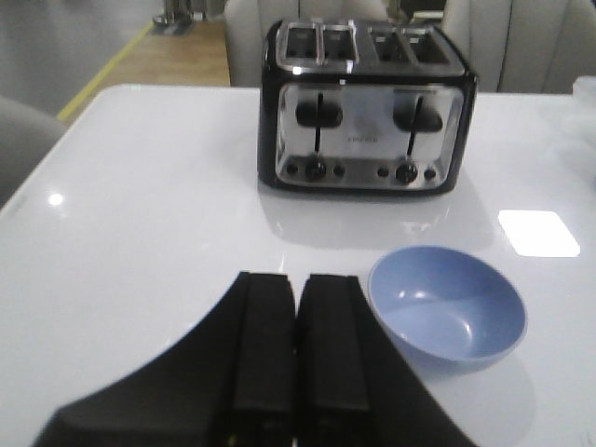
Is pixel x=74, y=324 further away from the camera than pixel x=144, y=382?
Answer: Yes
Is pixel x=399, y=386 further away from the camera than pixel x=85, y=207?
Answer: No
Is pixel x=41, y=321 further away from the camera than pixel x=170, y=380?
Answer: Yes
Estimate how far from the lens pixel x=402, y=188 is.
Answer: 58.5 cm
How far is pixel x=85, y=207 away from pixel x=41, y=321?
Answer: 17.8 cm
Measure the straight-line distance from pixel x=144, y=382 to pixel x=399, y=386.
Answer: 4.1 cm
